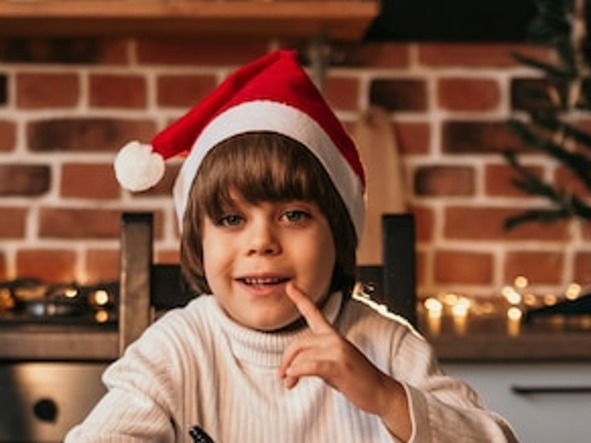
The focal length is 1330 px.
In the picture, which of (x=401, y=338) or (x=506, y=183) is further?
(x=506, y=183)

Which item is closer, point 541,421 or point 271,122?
point 271,122

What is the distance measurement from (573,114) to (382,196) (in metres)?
0.41

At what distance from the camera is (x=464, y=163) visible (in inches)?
103

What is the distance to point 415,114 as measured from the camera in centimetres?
262

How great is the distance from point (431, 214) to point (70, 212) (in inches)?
27.8

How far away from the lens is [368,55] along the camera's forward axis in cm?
262

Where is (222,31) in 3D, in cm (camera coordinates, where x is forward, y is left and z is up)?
(255, 14, 36)

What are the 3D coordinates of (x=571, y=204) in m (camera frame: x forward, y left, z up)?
(2.31, -0.48, 0.03)

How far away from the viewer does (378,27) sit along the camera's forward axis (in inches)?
103

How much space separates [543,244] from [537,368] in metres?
0.58

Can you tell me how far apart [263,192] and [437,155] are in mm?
1204

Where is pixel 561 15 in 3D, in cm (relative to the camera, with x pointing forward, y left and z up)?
(237, -47, 36)

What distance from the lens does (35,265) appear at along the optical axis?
2.59m

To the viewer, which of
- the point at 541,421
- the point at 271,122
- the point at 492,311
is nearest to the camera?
the point at 271,122

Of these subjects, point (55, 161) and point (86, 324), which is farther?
point (55, 161)

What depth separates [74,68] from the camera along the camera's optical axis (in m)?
2.61

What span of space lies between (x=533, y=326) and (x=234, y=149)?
35.2 inches

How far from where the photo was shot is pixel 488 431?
134 centimetres

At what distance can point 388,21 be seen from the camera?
103 inches

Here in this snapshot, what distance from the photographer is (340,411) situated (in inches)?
57.8

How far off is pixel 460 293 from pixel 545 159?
31 cm

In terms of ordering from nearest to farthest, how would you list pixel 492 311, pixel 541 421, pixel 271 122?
1. pixel 271 122
2. pixel 541 421
3. pixel 492 311
